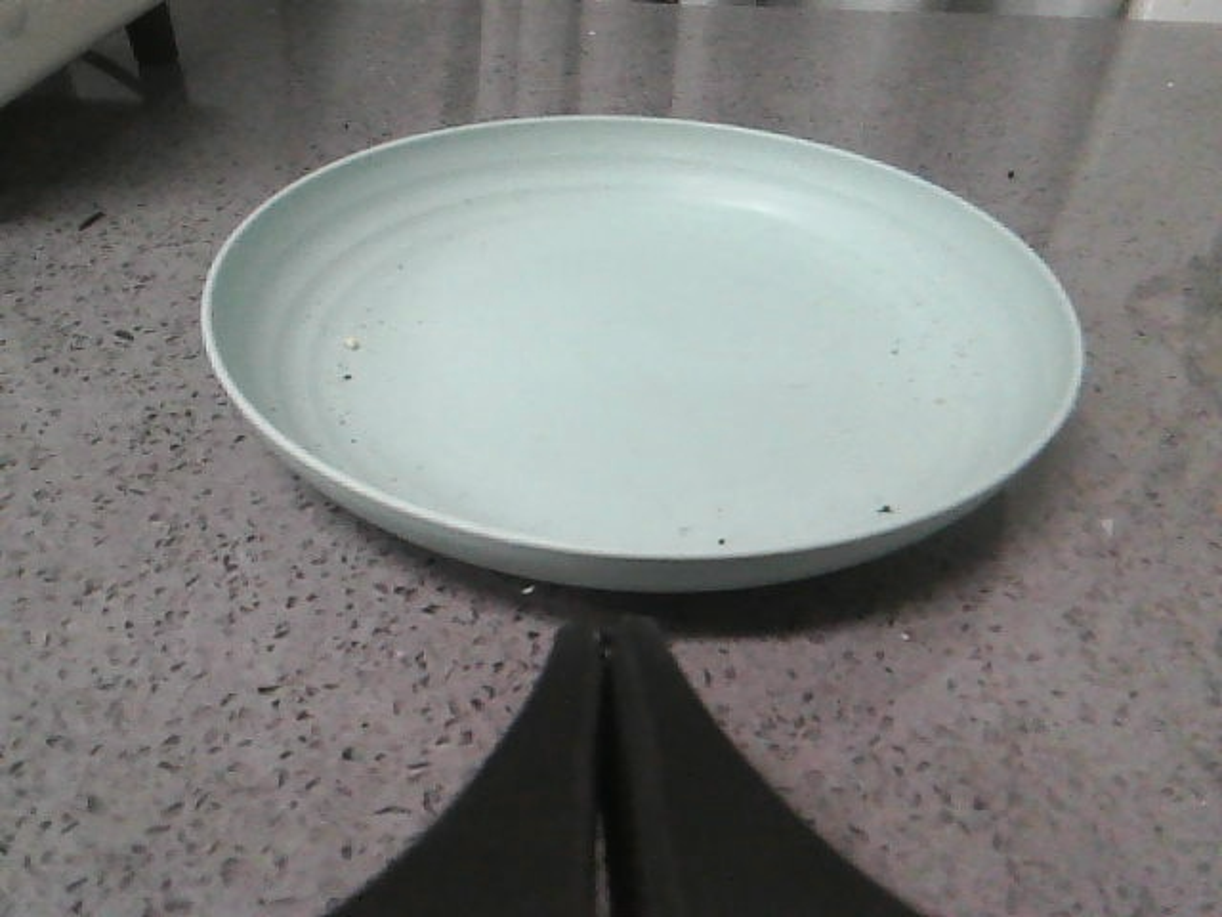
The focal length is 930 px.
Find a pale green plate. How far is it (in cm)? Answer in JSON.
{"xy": [638, 342], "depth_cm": 24.3}
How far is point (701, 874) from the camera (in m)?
0.065
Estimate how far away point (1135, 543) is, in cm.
19.5
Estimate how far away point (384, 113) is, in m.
0.375
